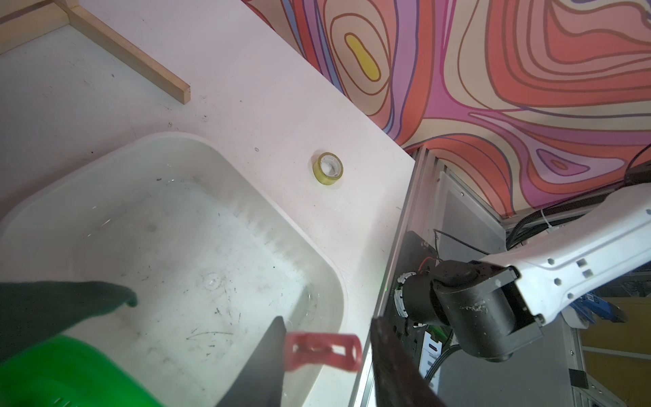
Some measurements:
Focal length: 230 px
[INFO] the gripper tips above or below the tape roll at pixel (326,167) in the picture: below
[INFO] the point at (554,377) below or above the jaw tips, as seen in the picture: below
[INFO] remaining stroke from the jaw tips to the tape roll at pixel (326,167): 10.6 inches
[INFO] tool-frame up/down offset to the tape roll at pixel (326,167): 1.1 inches down
